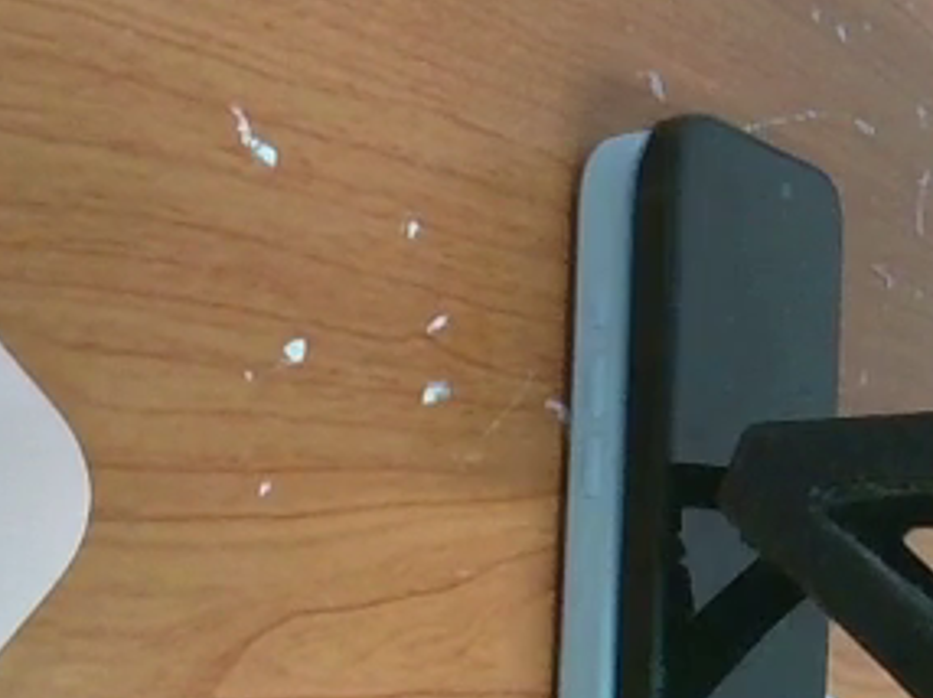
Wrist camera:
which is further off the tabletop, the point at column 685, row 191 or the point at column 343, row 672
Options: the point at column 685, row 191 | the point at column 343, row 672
the point at column 685, row 191
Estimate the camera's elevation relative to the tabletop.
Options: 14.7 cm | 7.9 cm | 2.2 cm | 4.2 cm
14.7 cm
